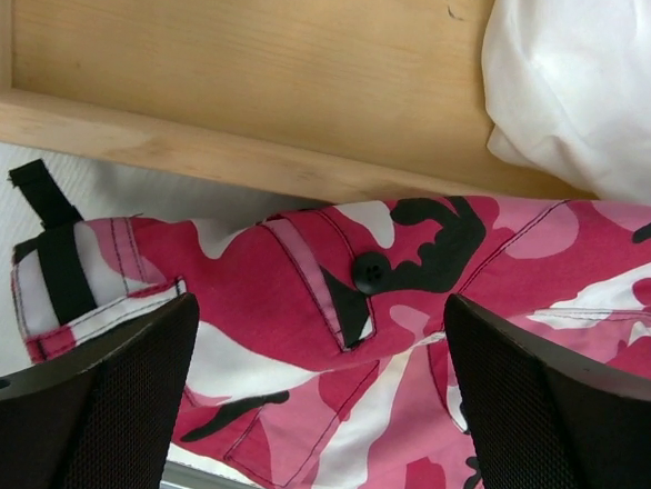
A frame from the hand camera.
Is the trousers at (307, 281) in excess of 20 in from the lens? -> no
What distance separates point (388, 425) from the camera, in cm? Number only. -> 29.9
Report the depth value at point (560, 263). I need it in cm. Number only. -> 21.4
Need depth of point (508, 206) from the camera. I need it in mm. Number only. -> 202
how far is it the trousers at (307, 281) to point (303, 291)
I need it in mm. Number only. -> 4
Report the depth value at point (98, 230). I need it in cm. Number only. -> 17.9
